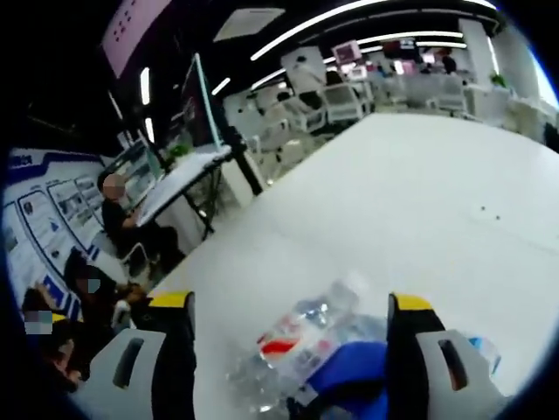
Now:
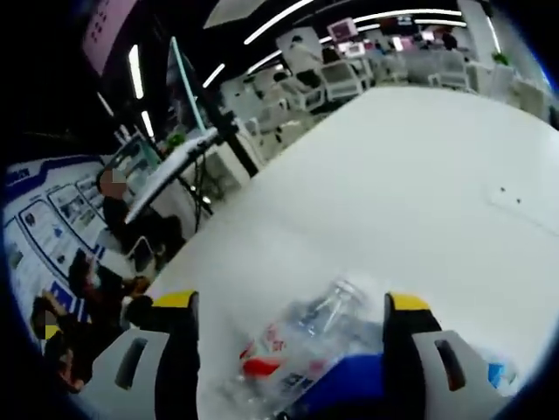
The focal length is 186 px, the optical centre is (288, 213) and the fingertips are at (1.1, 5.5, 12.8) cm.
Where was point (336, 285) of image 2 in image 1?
[337, 284]
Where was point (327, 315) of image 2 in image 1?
[330, 310]
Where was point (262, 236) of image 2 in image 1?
[267, 247]
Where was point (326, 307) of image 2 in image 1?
[329, 303]
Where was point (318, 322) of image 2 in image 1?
[321, 316]
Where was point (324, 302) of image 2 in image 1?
[327, 299]
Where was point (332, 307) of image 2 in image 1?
[334, 303]
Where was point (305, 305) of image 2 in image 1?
[311, 302]
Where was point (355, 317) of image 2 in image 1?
[352, 311]
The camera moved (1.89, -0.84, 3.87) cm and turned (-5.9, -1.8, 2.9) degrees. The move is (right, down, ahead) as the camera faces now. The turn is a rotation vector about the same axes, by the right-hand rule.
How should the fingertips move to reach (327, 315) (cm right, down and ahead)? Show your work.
Match in image 1: (330, 310)
Lens distortion: significant, but it mostly cancels in the depth
With the camera's turn undone = (330, 310) rotated by (5.9, 1.8, -2.9) degrees = (338, 285)
Disparity in y = 285 - 315 = -30 px
Pixels from centre = 285 - 213 = 72 px
Depth = (focal length × move down - pixels from centre × move ahead) / disparity = (186 × (-0.84) - 72 × 3.87) / (-30) = (-156.24 - 278.64) / (-30) = -434.88 / (-30) = 14.5 cm
Right of the camera ≈ 3.5 cm
Down from the camera ≈ 9.0 cm
Offset = (right, down, depth) - fingertips = (3.5, 9.0, 14.5) - (1.1, 5.5, 12.8) = (2.4, 3.5, 1.7) cm
Is that point where the fingertips would close? no
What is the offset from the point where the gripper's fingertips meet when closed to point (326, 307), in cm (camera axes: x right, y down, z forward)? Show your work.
Match in image 1: (329, 303)
Lens distortion: significant, but it mostly cancels in the depth
With the camera's turn undone = (329, 303) rotated by (5.9, 1.8, -2.9) degrees = (337, 279)
Disparity in y = 279 - 307 = -28 px
Pixels from centre = 279 - 213 = 66 px
Depth = (focal length × move down - pixels from centre × move ahead) / disparity = (186 × (-0.84) - 66 × 3.87) / (-28) = (-156.24 - 255.42) / (-28) = -411.66 / (-28) = 14.7 cm
Right of the camera ≈ 3.3 cm
Down from the camera ≈ 8.3 cm
Offset = (right, down, depth) - fingertips = (3.3, 8.3, 14.7) - (1.1, 5.5, 12.8) = (2.2, 2.8, 1.9) cm
Is that point where the fingertips would close? no
